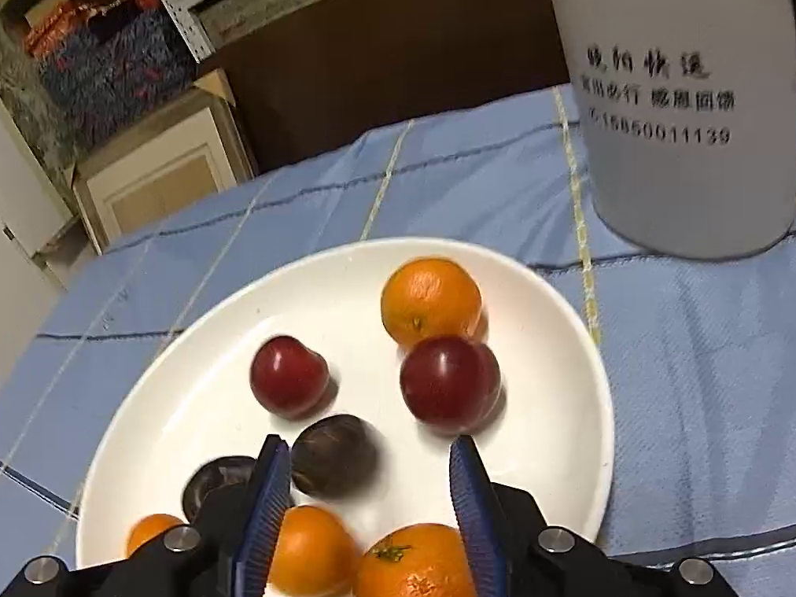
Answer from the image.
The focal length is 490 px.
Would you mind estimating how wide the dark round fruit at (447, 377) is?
39 mm

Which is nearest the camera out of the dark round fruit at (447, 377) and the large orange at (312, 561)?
the large orange

